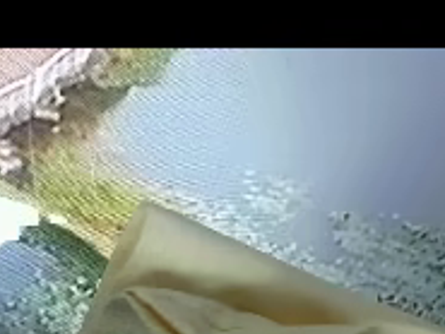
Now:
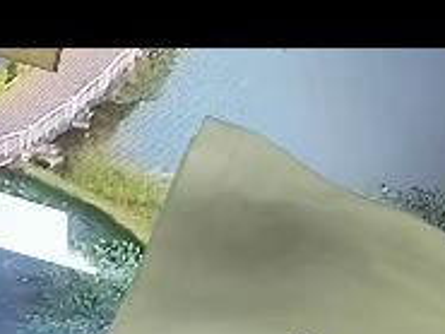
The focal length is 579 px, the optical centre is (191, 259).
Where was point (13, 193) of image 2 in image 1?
out of view
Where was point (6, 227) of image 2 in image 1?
out of view
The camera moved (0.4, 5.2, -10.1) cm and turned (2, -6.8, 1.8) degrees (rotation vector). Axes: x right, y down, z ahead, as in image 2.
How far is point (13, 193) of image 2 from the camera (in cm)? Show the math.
Match in image 1: out of view, so can't triangulate
Estimated depth ≈ 29.4 cm
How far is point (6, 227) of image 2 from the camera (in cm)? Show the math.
Match in image 1: out of view, so can't triangulate
Estimated depth ≈ 29.7 cm
